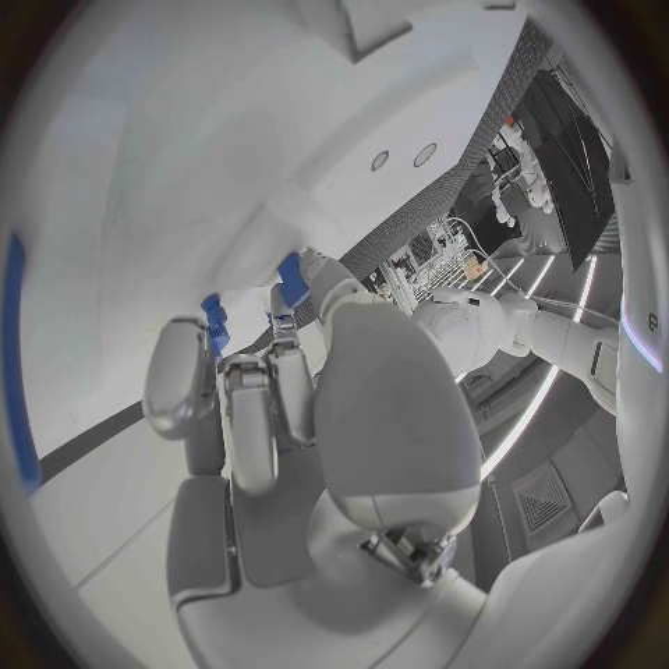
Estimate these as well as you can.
Guess how far the small blue peg at column 290, row 273 is from the lens. Answer in metres. Reply in plain English.
Roughly 0.132 meters from the viewpoint.
Can you tell if the spot at pixel column 407, row 163 is closer to the camera than the spot at pixel column 275, row 206? Reply YES or NO.
NO.
What's the camera's distance to the spot at pixel column 386, row 163? Answer in metres. Reply in plain English.
0.101 meters or so.
In this picture, how far from the camera is the spot at pixel column 291, row 173? Answer in metres. Reply in plain English.
I'd estimate 0.074 meters.
Where along the depth axis is the spot at pixel column 404, row 174, counting from the camera? Answer in metres. Reply in plain English.
0.126 meters.
What's the distance from my viewpoint to the spot at pixel column 177, row 245? Answer in metres. Reply in plain English.
Estimated at 0.063 meters.
Estimate depth: the spot at pixel column 261, row 236. Answer in metres. Reply in plain English.
It's 0.100 meters away.
